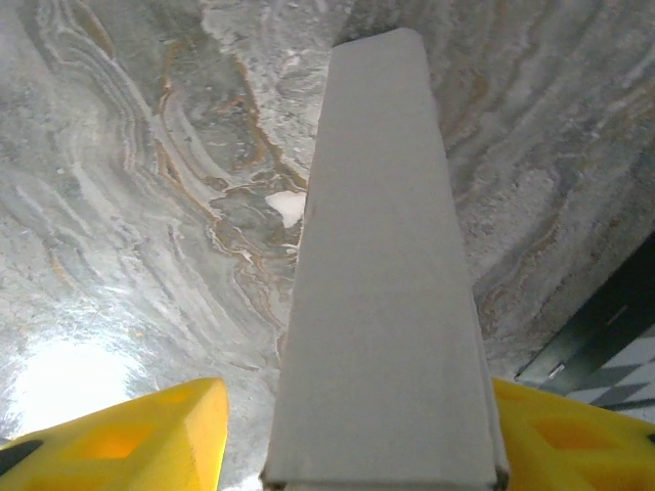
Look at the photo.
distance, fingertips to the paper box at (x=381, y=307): 1.3 inches
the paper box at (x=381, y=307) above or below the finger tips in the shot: above
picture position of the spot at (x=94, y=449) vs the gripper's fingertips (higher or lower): lower
